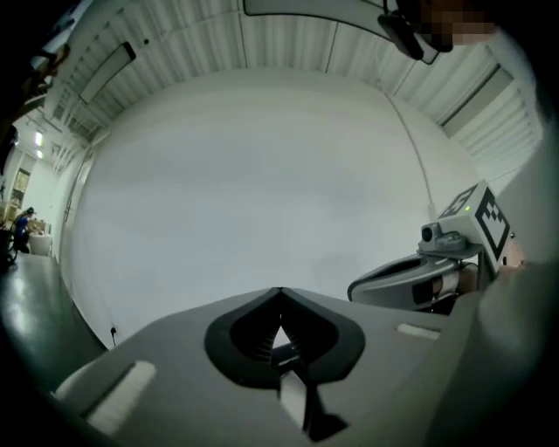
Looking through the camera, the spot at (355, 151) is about 528 mm away.
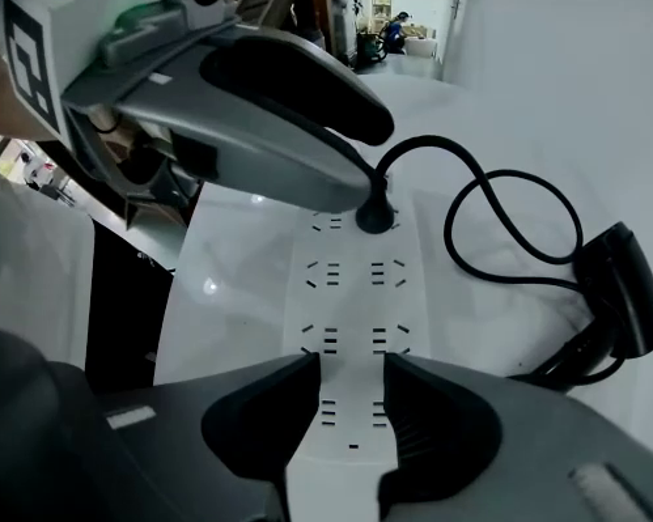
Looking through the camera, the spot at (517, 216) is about 155 mm away.
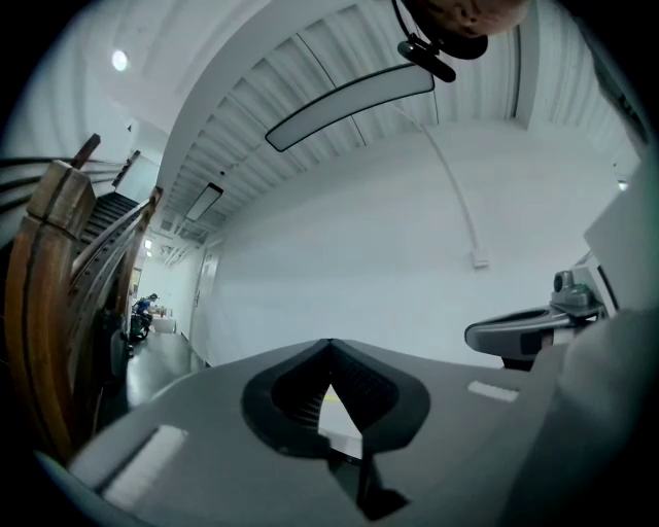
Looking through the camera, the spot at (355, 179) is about 1195 mm away.
